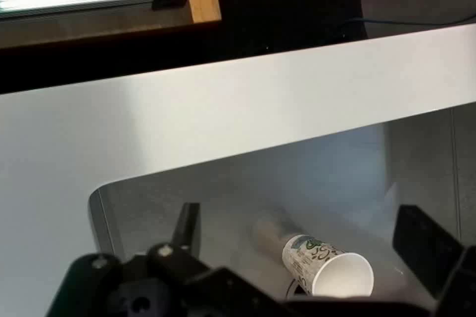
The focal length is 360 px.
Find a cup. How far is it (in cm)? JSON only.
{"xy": [322, 264], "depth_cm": 43.9}
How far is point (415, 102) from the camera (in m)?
0.383
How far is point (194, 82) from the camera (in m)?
0.323
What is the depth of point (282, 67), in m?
0.343
